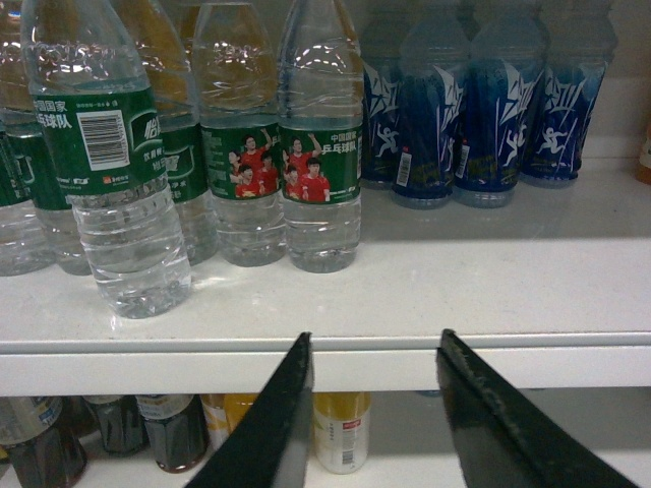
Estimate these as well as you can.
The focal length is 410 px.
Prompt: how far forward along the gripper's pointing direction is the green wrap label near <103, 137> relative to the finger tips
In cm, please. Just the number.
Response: 14.2

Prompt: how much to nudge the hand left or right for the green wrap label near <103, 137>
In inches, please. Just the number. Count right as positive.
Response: -5.3

